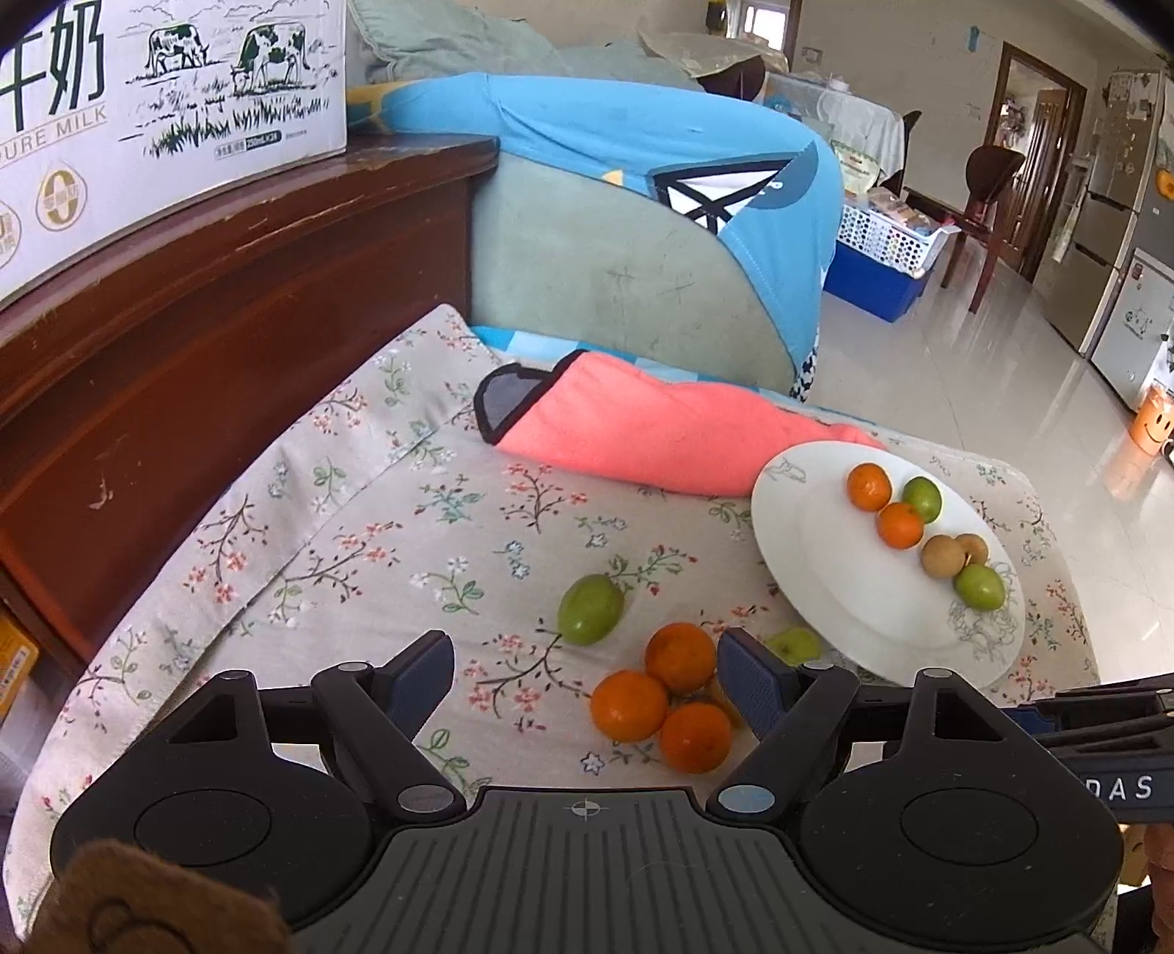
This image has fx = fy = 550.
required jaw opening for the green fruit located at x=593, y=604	3.5 centimeters.
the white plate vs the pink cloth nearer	The white plate.
